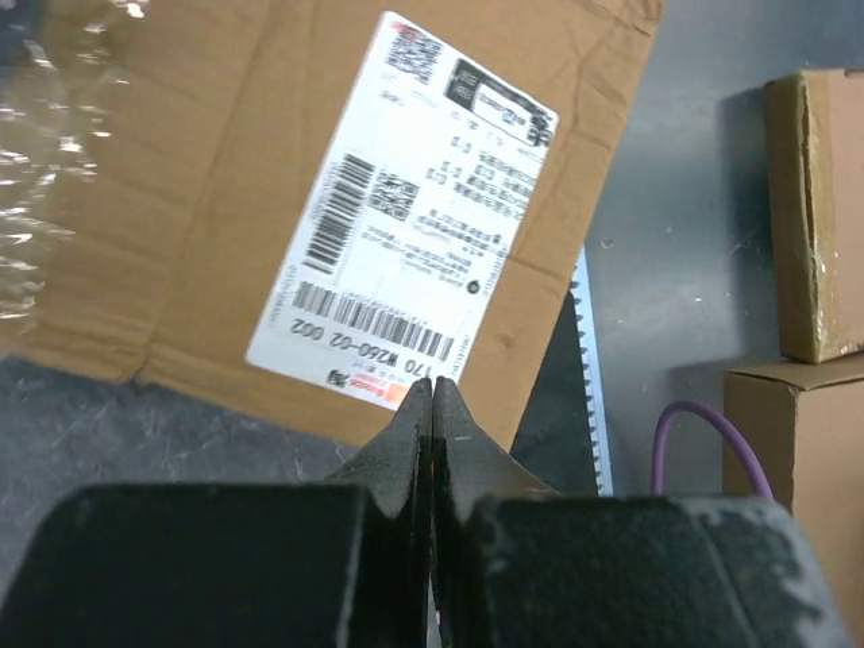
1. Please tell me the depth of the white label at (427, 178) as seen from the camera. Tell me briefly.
The white label at (427, 178) is at a depth of 18.7 cm.
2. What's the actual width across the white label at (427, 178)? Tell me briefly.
The physical width of the white label at (427, 178) comes out to 7.3 cm.
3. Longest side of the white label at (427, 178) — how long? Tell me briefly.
The maximum extent of the white label at (427, 178) is roughly 12.6 cm.
